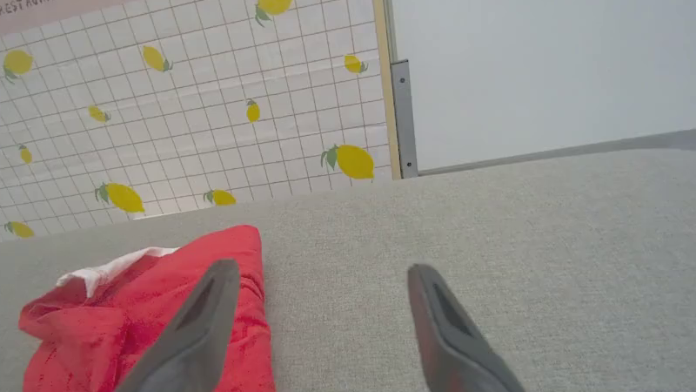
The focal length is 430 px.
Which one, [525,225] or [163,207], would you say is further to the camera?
[163,207]

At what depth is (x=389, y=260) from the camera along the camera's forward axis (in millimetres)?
340

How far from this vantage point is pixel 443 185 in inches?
18.00

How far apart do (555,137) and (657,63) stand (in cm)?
25.5

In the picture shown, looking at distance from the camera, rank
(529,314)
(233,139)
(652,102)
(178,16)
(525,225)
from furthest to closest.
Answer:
(652,102) → (233,139) → (178,16) → (525,225) → (529,314)

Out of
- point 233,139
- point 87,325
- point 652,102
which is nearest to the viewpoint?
point 87,325

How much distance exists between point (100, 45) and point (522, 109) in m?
0.970

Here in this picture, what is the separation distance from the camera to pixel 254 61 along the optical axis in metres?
0.905

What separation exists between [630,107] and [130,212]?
1.251 meters

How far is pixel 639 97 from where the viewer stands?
109.1cm

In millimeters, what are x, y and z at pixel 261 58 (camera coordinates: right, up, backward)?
(-178, 282, -903)

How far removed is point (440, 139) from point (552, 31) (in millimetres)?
328

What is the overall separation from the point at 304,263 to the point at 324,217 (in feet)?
0.273

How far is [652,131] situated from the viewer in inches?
44.45

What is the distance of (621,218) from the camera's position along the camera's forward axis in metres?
0.355

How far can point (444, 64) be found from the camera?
3.457 feet

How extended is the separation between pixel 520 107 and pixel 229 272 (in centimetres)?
111.8

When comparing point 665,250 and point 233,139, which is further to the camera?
point 233,139

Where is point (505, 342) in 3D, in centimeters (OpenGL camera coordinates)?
(9.2, -8.5, -25.3)

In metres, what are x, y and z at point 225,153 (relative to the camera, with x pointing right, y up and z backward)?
(-0.282, 0.098, -0.992)

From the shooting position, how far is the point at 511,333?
0.848 feet

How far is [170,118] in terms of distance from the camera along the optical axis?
3.141ft

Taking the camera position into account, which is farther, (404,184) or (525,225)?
(404,184)
